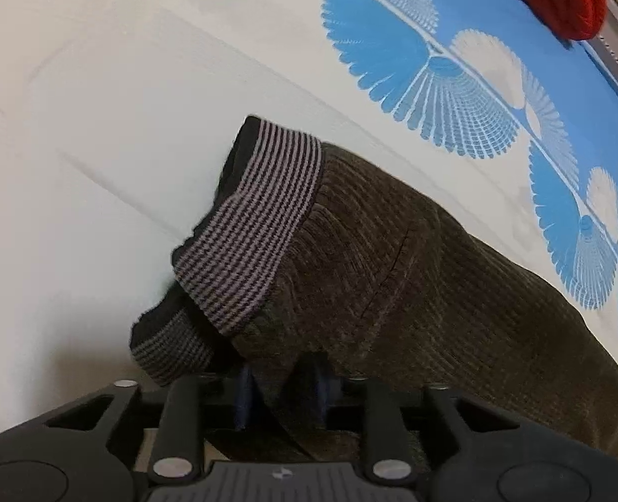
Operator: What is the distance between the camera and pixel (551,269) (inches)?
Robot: 14.2 inches
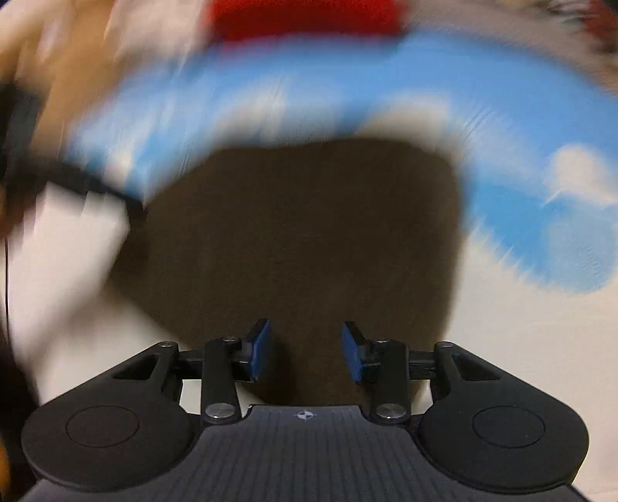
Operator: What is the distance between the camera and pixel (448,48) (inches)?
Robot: 20.1 inches
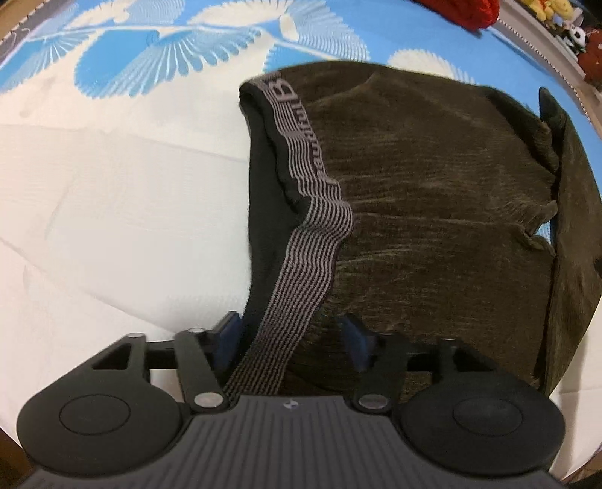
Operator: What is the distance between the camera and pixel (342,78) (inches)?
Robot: 9.5 inches
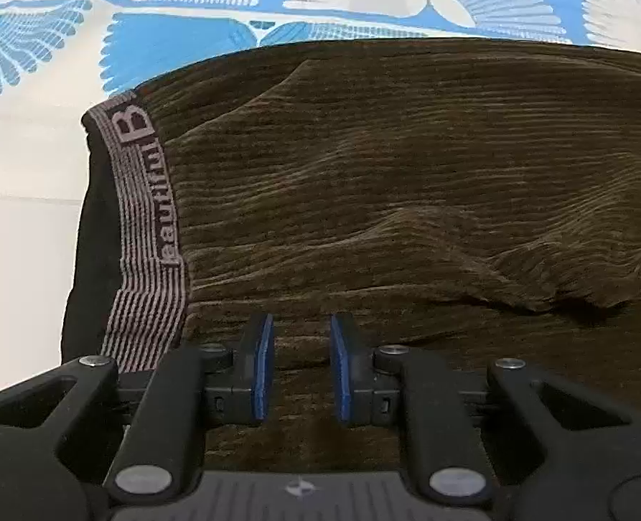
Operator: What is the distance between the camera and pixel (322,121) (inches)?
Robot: 13.8 inches
